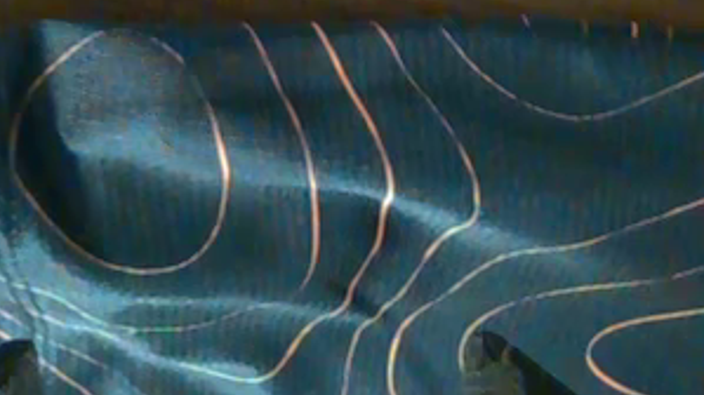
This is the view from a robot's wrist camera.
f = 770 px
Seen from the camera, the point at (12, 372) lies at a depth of 82 millimeters.
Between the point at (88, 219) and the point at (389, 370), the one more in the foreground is the point at (88, 219).
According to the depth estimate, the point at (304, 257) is 154 millimeters from the camera.
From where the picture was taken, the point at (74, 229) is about 136 millimeters away.
